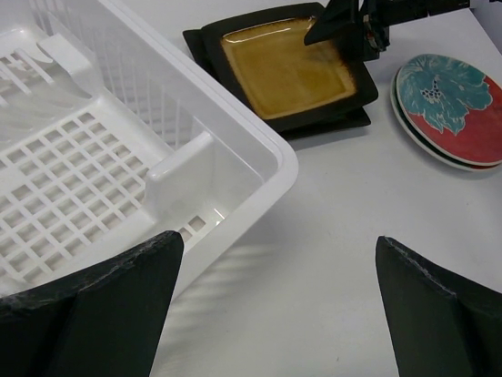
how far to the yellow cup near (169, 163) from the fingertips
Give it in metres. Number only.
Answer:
No yellow cup visible.
Give a pixel on a white dish rack, and its distance along the optical axis in metres.
Answer:
(273, 158), 0.286 m
Can you see a dark square plate?
Answer:
Yes.
